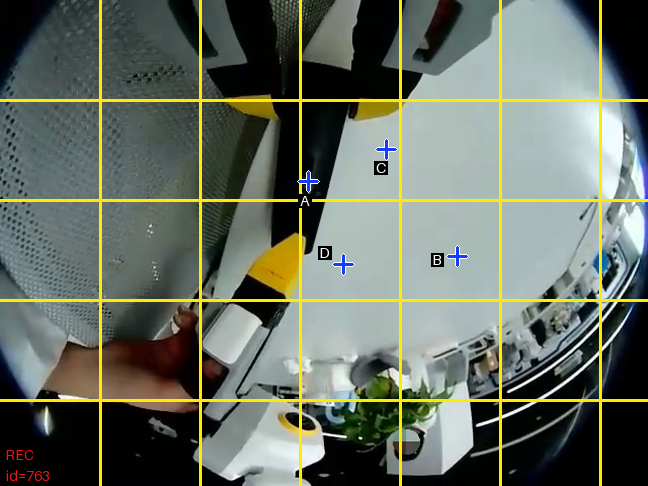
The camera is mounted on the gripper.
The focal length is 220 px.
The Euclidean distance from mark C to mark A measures 6 cm.
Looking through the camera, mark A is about 14 cm away.
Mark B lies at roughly 22 cm from the camera.
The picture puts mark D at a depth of 22 cm.
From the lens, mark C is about 14 cm away.
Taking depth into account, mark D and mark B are 15 cm apart.
